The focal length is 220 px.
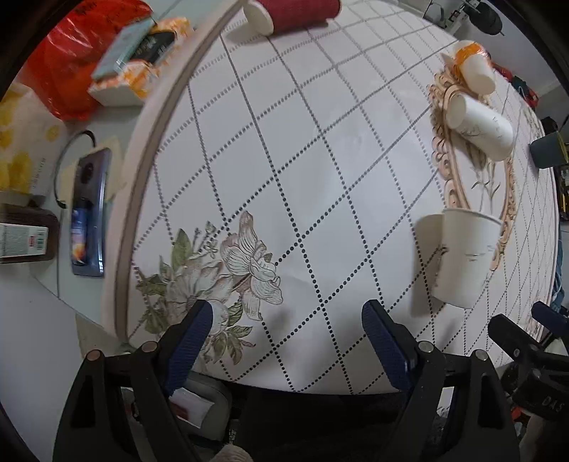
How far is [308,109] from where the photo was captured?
0.19m

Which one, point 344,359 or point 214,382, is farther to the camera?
point 214,382

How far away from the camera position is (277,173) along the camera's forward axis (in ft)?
0.62

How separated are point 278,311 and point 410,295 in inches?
5.25

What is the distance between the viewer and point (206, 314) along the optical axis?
0.344ft

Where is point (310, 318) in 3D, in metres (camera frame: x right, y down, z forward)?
(0.022, 0.071, 0.188)

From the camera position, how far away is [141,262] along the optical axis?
0.18 meters

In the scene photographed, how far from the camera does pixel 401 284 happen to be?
19.1 centimetres

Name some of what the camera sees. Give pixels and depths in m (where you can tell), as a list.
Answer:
- printed flower (248,259): 0.187 m
- red bag (71,53)
- phone (84,212)
- snack box (142,64)

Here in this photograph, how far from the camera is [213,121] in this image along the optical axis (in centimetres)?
18.8

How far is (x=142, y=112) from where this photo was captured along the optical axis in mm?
181

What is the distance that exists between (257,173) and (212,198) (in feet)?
0.15

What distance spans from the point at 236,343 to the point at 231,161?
17.0 centimetres

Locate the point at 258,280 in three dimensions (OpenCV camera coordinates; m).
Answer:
(-0.024, 0.035, 0.187)

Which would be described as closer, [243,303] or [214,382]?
[243,303]

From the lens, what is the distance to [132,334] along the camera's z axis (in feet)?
0.60

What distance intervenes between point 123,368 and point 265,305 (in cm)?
14.0
